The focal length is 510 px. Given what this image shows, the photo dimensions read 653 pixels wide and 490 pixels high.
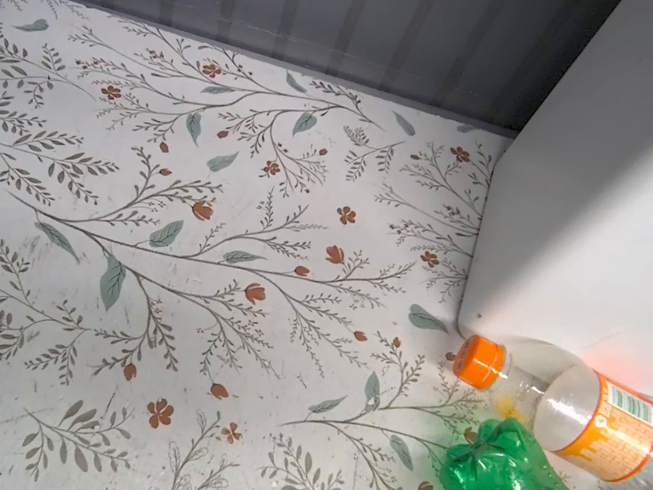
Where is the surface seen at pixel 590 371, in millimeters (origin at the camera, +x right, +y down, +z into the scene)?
(161, 76, 345)

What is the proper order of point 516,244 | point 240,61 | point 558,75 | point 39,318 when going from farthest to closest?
1. point 558,75
2. point 240,61
3. point 516,244
4. point 39,318

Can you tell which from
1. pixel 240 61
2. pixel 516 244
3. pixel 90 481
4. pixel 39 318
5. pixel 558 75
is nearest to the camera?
pixel 90 481

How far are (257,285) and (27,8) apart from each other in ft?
1.01

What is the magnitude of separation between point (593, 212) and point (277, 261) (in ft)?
0.63

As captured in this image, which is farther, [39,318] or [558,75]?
[558,75]

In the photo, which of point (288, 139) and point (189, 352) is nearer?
point (189, 352)

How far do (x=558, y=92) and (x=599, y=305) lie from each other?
7.17 inches

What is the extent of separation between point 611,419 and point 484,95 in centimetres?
33.8

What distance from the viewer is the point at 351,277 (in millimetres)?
394

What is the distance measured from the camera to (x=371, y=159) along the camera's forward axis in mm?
472

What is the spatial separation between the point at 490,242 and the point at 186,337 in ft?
0.79

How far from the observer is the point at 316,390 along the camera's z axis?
1.095ft

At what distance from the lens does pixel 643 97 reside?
0.989 feet

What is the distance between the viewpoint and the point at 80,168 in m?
0.36

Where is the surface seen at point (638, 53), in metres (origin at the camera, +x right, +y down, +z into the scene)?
(0.168, -0.095, 0.334)

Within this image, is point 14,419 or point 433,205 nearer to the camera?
point 14,419

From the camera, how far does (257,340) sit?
0.34m

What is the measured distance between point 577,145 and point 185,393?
0.28 m

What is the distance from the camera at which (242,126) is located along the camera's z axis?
44.3 cm

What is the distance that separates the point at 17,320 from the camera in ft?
0.95

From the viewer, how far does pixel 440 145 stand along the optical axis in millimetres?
512

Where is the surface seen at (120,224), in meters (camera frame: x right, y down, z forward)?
(-0.147, -0.013, 0.351)
